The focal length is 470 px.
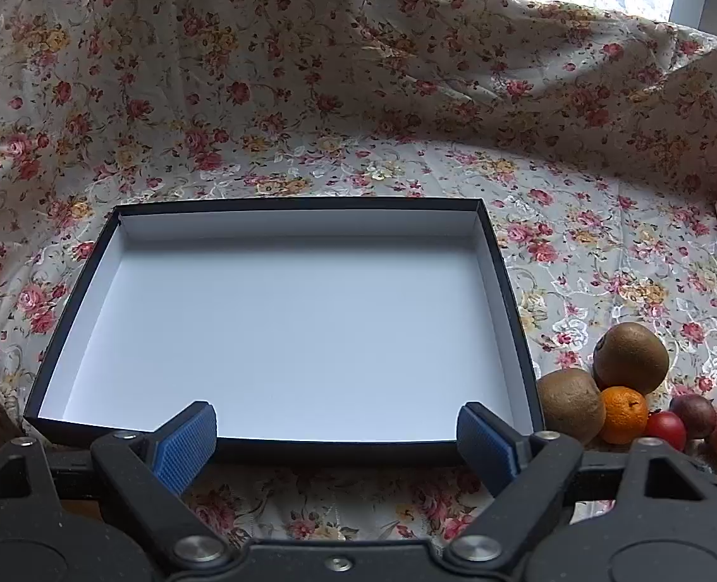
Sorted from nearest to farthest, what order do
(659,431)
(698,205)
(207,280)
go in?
(659,431)
(207,280)
(698,205)

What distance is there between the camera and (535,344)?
0.334 m

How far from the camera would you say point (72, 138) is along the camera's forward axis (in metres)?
0.433

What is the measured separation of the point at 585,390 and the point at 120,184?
483mm

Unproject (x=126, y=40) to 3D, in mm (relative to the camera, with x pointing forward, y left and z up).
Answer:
(423, 253, 279)

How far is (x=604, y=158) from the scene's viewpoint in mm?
507

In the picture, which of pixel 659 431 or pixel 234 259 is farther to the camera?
pixel 234 259

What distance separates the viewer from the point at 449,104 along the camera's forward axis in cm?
51.2

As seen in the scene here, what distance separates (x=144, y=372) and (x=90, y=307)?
0.254ft

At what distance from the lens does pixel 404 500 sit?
26.1 centimetres

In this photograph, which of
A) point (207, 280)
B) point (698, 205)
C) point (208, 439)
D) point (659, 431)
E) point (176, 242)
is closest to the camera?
point (208, 439)

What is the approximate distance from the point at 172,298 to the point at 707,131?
1.998 feet

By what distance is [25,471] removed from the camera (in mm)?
73

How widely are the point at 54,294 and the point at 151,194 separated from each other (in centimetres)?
16.0

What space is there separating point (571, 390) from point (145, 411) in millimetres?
276

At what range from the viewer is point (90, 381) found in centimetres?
30.2

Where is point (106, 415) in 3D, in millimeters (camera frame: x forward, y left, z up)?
(286, 174, -86)

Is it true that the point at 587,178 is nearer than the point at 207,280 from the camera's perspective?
No

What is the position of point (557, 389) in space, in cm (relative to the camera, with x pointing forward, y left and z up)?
(26.6, -12.1, -5.9)

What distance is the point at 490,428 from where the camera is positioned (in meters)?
0.116

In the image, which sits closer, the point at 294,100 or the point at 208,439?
the point at 208,439

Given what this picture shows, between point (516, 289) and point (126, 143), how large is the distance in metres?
0.432

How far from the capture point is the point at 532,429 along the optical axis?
0.252 metres
